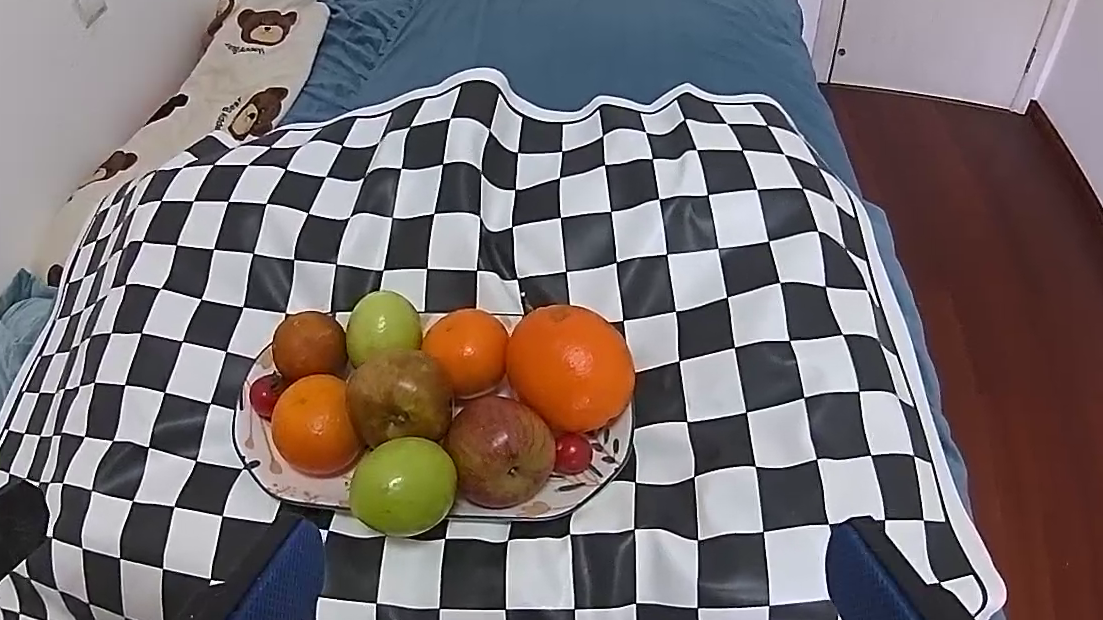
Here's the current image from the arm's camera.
Width of the fruit near column 568, row 363 please. I need it in meters. -> 0.085 m.
Give an estimate of the distance between the plate near column 290, row 485 and the fruit near column 568, row 363. I need it in meters. -> 0.201 m.
